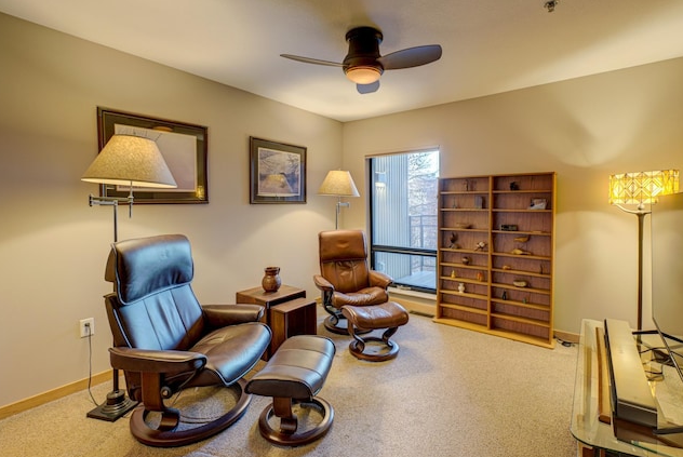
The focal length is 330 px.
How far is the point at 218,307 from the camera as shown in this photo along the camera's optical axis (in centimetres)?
249

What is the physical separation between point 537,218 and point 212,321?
320 centimetres

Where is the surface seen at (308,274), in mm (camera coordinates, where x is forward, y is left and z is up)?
(4247, 431, -605)

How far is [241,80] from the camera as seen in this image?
123 inches

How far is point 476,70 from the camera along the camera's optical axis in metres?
2.89

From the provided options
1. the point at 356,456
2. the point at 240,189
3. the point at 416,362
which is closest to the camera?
the point at 356,456

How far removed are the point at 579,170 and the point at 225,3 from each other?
326 centimetres

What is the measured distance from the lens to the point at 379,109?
13.4ft

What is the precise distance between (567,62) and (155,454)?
4018 millimetres

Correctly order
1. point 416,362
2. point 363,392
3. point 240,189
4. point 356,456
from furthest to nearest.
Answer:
point 240,189 → point 416,362 → point 363,392 → point 356,456

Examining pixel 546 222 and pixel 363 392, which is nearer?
pixel 363 392

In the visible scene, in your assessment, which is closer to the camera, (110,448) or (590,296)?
(110,448)

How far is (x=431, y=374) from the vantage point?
8.54ft

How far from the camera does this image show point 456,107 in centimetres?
375

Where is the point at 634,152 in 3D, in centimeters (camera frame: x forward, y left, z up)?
(285, -256, 66)

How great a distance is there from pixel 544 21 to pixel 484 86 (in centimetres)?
119

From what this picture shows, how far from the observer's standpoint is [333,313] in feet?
11.2

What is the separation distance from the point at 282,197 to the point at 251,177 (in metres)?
0.49

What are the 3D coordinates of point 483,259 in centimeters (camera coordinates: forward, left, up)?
(366, -159, -35)

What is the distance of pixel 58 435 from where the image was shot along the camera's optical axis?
6.28 feet

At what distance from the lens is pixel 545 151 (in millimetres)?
3255

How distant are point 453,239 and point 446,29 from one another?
2.27 metres
